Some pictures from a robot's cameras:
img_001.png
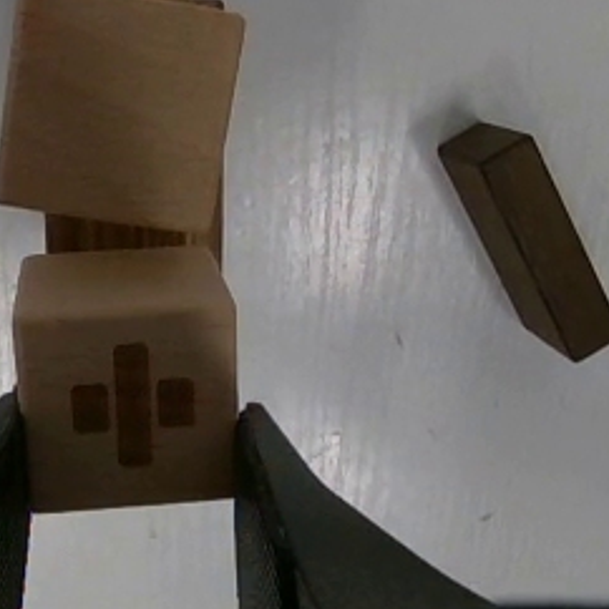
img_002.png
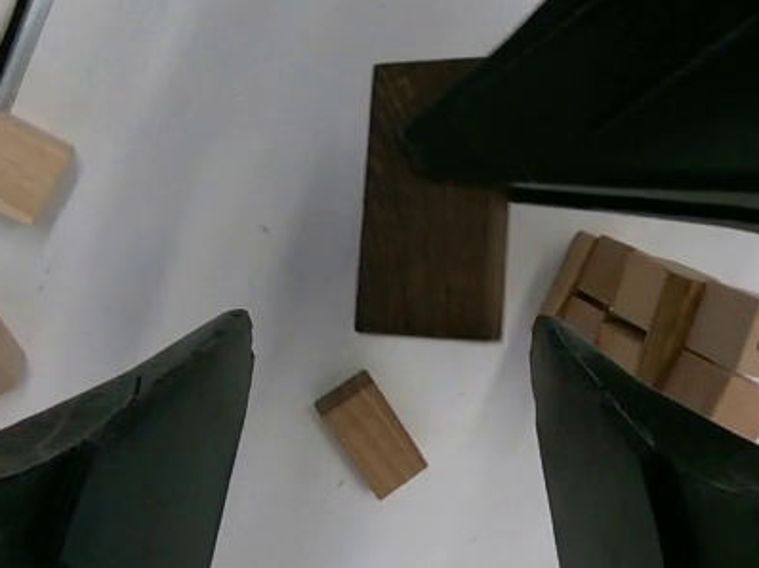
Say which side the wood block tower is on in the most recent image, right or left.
right
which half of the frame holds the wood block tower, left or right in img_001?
left
